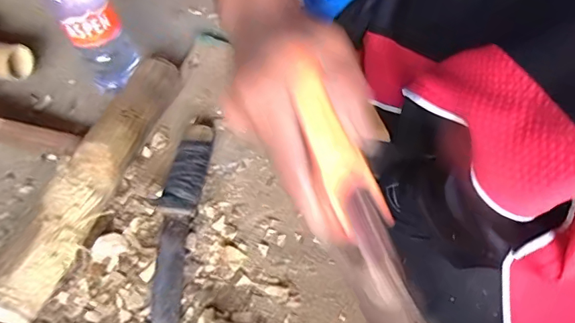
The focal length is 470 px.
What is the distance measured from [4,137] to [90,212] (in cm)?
18.6

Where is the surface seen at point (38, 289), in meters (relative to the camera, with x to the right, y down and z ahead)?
(-0.239, 0.123, 0.520)

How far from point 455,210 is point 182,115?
0.471 m

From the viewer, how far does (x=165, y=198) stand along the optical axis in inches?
22.62

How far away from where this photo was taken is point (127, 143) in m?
0.611

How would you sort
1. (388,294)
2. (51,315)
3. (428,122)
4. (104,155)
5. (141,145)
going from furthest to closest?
(141,145) → (104,155) → (51,315) → (428,122) → (388,294)

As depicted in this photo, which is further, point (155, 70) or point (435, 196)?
point (155, 70)

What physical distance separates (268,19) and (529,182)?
20.2 centimetres

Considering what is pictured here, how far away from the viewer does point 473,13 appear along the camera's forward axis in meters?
0.241

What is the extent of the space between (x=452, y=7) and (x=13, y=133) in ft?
1.926

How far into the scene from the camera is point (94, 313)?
1.749 feet

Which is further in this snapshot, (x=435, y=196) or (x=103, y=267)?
(x=103, y=267)

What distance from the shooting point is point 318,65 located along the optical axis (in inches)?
10.92

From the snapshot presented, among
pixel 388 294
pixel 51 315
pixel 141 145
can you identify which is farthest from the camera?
pixel 141 145

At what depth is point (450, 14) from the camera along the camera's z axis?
0.261 m

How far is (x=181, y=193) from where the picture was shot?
58.2 centimetres

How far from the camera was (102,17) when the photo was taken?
618mm

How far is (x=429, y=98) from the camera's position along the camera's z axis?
0.230m

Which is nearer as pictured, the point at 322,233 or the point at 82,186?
the point at 322,233

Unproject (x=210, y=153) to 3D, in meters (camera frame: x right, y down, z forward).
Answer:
(-0.095, -0.012, 0.628)

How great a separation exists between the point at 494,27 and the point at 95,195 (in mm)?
484

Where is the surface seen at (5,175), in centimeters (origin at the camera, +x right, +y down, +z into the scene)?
(-35.4, 1.4, 67.1)

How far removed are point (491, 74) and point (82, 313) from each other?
48.8 cm
